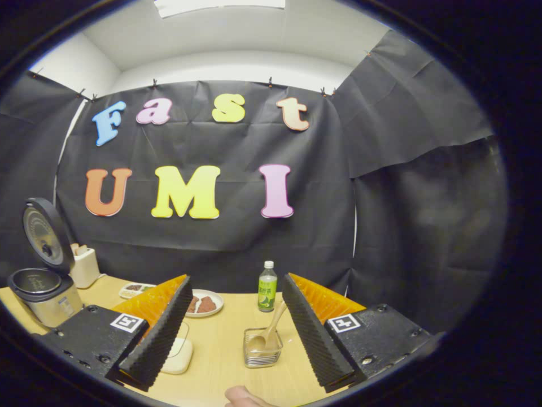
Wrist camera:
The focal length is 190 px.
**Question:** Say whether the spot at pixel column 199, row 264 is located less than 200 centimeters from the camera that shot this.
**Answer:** yes

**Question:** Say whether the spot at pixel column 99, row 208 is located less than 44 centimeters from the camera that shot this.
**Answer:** no

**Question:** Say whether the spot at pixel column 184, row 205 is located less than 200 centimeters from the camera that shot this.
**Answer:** yes

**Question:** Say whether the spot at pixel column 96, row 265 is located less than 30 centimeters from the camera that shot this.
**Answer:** no

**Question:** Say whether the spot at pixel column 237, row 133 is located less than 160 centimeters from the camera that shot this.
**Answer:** yes

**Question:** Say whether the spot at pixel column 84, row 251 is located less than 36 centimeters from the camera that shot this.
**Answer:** no

